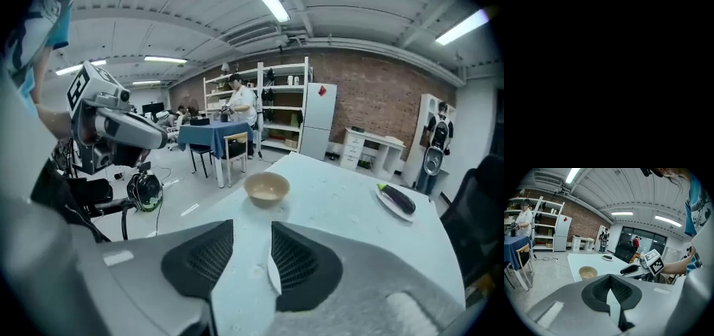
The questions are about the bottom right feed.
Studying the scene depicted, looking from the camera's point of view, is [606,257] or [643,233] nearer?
[606,257]

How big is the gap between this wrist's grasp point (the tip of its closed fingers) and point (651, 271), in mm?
147

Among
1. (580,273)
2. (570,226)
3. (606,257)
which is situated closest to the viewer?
(580,273)

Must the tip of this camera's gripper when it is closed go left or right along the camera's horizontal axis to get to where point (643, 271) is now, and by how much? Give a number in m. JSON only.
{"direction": "right", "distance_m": 0.126}

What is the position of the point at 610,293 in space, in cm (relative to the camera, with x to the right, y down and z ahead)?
(0.1, 23.7, 21.8)

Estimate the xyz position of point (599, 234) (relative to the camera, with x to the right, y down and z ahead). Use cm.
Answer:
(-79.7, -113.7, 347.0)

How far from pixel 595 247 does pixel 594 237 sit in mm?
732

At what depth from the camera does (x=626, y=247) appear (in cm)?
120.5

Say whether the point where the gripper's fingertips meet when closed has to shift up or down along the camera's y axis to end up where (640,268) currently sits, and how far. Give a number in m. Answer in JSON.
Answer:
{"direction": "down", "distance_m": 0.026}

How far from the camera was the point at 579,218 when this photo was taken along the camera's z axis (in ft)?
7.24

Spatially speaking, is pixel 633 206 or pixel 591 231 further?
pixel 591 231

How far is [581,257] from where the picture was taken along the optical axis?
1.624 ft

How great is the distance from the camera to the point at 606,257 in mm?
686

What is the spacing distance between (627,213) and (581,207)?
245.9 centimetres

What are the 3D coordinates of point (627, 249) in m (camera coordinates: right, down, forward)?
(0.436, -0.020, 1.186)

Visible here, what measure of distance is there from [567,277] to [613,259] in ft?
3.75

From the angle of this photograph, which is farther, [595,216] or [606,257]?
[595,216]

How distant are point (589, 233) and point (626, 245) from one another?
272.7 centimetres

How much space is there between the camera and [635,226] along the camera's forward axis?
324.4 centimetres

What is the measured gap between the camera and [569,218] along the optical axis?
1.44 meters

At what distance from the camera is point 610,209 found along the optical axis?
239.6cm

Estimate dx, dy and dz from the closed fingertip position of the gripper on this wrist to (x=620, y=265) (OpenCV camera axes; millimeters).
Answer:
(138, 145, 523)

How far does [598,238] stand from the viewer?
348.4cm

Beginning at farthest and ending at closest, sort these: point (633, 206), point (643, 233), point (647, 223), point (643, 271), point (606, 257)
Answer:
point (643, 233) > point (647, 223) > point (633, 206) > point (606, 257) > point (643, 271)

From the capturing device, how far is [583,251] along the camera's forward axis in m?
2.66

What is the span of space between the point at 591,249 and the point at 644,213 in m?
3.62

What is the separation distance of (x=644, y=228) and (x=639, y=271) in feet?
13.04
